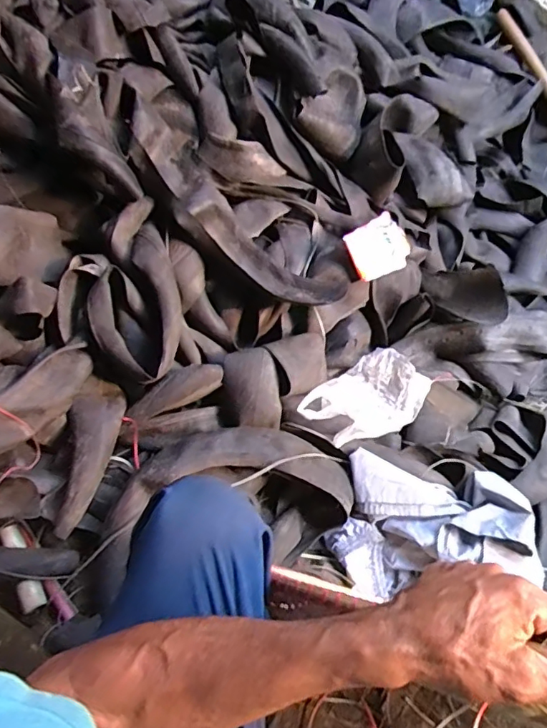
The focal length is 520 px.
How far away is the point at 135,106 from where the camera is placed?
2.962 feet

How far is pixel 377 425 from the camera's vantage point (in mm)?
915

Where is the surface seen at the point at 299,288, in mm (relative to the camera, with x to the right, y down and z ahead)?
(48, -138, 955)

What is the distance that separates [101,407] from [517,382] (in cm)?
76.4

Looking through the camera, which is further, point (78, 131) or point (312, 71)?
point (312, 71)

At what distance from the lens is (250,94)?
971mm

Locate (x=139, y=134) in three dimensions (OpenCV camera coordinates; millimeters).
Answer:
(-232, -396, 904)

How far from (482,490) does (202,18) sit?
1.131 m

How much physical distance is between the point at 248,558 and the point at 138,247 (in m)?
0.615

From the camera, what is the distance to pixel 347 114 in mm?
1083

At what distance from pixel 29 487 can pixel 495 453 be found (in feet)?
2.591

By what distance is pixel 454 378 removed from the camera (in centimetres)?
102.0

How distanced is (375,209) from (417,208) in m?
0.141

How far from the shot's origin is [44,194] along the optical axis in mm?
913

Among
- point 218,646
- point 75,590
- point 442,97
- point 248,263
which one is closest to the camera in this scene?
point 218,646

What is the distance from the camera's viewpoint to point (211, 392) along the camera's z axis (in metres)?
0.884

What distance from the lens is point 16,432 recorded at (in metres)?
0.758

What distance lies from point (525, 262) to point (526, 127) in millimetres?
473

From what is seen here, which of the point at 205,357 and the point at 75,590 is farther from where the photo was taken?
the point at 205,357

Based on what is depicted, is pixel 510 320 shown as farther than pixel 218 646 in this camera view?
Yes

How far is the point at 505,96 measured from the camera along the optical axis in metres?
1.291

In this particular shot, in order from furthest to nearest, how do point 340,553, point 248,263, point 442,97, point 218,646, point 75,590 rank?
point 442,97 > point 248,263 > point 340,553 > point 75,590 > point 218,646

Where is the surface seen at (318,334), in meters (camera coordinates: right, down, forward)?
(0.082, -0.053, 0.940)
